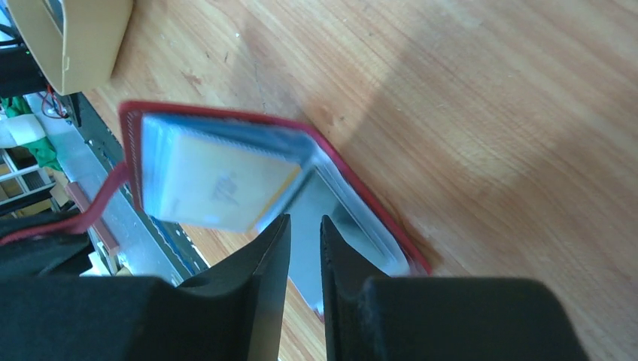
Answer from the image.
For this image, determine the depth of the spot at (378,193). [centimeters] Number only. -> 13.8
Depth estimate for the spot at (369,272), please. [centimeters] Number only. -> 8.2
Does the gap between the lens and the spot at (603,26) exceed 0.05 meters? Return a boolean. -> True
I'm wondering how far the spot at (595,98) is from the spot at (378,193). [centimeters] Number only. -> 7.8
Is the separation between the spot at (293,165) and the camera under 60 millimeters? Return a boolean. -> False
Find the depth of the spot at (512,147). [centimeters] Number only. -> 9.5
